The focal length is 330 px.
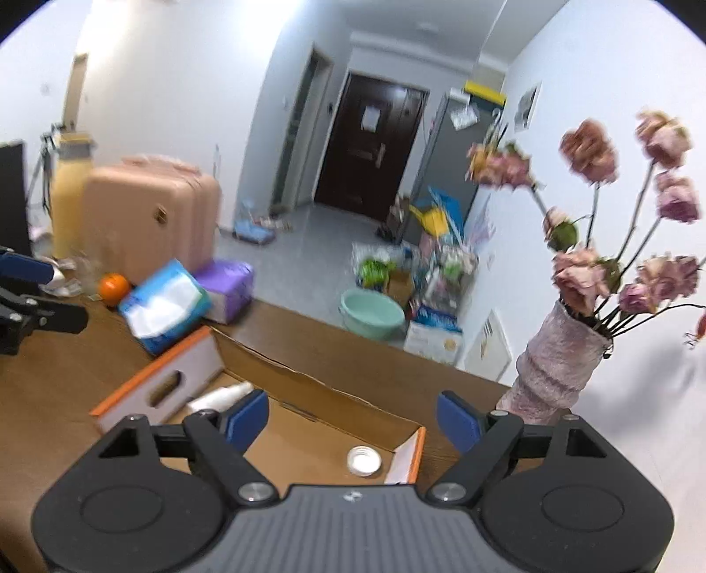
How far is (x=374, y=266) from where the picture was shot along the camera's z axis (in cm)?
263.9

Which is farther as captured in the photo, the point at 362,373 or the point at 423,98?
the point at 423,98

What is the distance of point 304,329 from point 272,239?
274.7cm

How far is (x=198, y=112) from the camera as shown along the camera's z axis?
2.27 m

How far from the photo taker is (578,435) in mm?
74

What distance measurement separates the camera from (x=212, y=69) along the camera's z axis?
2065mm

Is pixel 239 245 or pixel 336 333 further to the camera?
pixel 239 245

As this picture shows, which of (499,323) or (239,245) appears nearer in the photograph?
(499,323)

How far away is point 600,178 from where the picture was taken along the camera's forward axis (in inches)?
10.41

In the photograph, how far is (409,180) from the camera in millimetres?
4364

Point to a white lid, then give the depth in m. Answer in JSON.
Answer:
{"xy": [364, 461], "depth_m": 0.393}

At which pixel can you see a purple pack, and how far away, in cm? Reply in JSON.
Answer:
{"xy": [227, 281], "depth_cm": 57.7}

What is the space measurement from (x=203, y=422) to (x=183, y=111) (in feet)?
10.79

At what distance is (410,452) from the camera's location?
37.8 centimetres

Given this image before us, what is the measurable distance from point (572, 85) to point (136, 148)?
3.63 m

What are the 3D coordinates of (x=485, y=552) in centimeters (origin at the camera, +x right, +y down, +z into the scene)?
(2.0, 3.7, 3.8)

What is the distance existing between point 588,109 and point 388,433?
1.38m

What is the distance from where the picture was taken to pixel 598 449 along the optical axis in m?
0.07

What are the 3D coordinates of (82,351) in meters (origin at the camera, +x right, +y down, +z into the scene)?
(-0.445, 0.054, 0.399)
